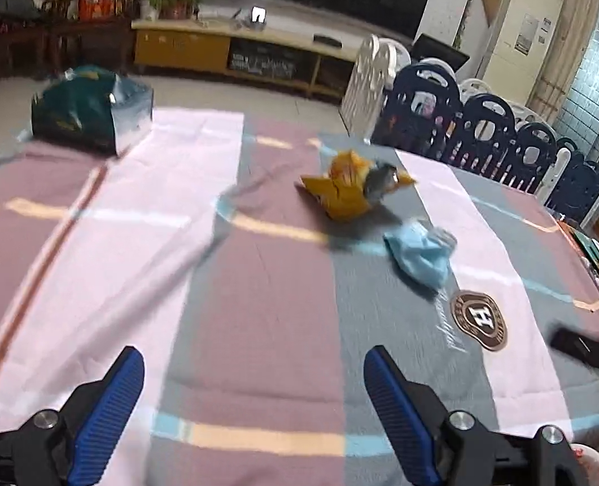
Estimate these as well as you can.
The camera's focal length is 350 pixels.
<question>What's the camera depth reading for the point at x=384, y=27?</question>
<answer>Roughly 2.245 meters.</answer>
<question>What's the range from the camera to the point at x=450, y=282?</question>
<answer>Roughly 0.362 meters.</answer>
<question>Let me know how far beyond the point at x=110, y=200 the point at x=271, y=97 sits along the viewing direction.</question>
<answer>Roughly 1.798 meters.</answer>
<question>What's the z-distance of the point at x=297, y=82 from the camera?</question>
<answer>Roughly 2.175 meters.</answer>
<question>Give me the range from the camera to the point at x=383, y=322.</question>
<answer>Roughly 0.289 meters.</answer>
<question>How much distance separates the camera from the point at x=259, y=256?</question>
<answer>Roughly 0.307 meters.</answer>
